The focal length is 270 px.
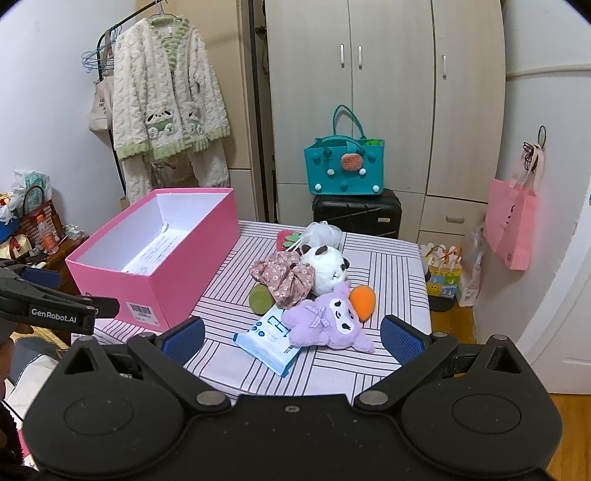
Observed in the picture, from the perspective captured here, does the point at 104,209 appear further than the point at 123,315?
Yes

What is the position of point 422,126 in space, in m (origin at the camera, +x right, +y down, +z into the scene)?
(0.551, -0.546, 0.970)

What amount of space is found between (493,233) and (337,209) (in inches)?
25.25

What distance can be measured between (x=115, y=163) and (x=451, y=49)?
185.2 centimetres

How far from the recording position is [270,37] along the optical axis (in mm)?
890

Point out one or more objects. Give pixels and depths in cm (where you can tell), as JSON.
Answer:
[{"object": "floral scrunchie", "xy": [284, 278], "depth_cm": 36.8}, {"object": "teal bag", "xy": [345, 168], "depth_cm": 97.2}, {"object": "black suitcase", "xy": [357, 213], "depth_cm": 102.7}, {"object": "white mesh puff", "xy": [323, 231]}, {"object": "pink bag", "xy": [512, 226], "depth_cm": 71.8}, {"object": "purple plush", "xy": [329, 322], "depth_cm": 32.3}]

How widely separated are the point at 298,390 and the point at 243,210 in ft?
4.431

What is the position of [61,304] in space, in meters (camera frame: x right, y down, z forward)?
(-0.159, 0.033, 0.140)

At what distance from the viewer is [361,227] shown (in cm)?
105.5

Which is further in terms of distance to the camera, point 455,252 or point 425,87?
point 455,252

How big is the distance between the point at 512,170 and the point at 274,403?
126.0cm

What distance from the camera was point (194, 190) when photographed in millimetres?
537

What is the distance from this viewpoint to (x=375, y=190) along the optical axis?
1.019 metres

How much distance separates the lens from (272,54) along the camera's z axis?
0.936 metres

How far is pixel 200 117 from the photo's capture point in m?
1.118

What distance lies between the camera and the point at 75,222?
3.898 ft

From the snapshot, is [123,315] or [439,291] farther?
[439,291]

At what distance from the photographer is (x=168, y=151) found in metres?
0.978
